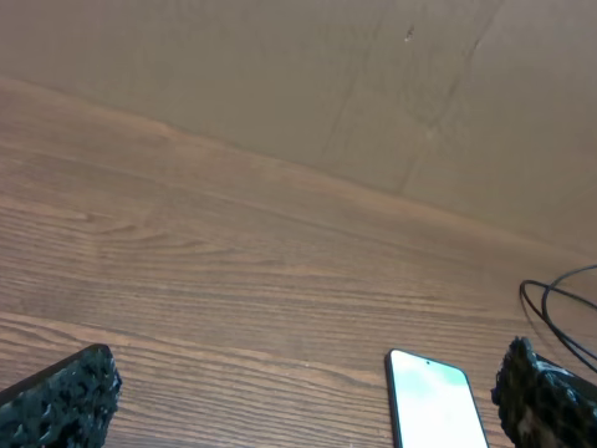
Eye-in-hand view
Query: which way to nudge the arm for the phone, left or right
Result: right
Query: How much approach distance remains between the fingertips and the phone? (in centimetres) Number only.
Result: 15.3
